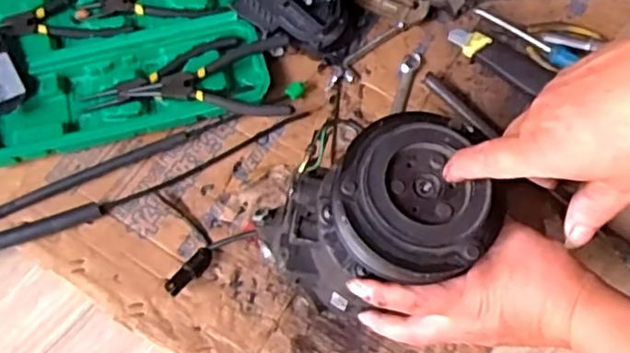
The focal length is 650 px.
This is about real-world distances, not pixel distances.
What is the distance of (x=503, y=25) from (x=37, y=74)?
490mm

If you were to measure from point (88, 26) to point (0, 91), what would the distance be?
0.115m

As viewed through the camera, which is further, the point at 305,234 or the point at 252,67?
the point at 252,67

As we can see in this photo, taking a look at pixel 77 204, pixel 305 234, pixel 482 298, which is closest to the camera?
pixel 482 298

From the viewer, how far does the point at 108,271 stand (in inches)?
24.09

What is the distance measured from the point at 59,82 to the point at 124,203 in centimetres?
15.1

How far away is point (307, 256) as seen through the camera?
0.515 metres

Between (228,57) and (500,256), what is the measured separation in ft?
1.163

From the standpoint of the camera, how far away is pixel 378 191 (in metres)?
0.407

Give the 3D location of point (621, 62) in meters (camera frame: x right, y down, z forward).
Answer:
(0.153, -0.057, 0.326)

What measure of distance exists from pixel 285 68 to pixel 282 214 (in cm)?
21.4

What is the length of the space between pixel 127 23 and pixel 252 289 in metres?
0.317

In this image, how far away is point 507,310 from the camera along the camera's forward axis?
42.4 centimetres

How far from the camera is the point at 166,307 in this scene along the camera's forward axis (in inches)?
23.60

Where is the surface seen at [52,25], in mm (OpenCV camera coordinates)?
(-280, -162, 695)

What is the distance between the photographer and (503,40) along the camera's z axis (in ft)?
2.258

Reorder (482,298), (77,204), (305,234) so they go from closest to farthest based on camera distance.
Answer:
(482,298) → (305,234) → (77,204)

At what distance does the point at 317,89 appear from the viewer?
0.678 metres

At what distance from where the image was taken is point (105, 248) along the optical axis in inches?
24.40

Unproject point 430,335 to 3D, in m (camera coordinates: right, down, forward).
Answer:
(0.081, 0.112, 0.457)

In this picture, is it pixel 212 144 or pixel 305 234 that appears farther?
pixel 212 144

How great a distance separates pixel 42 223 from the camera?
0.616 m
